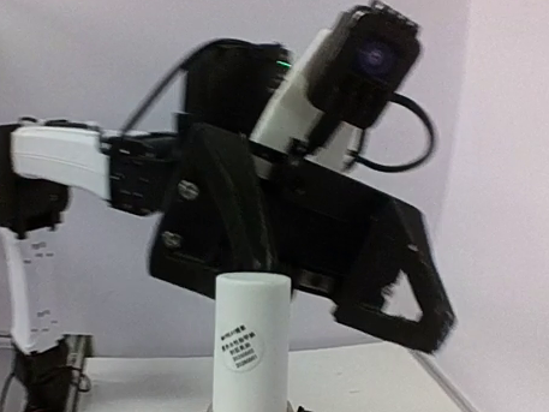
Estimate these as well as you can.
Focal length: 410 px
Input: Report the depth value at pixel 294,180. (in cm)
Output: 19.0 cm.
Input: Give me the direct distance from pixel 64,103 to pixel 143,66. (in cm)
Output: 15.2 cm.
Input: Which is more close to camera, pixel 249,66 or pixel 177,408?
Output: Pixel 249,66.
Input: Compare the depth of pixel 478,300 and pixel 64,103; which is closer to the camera?
Output: Pixel 64,103.
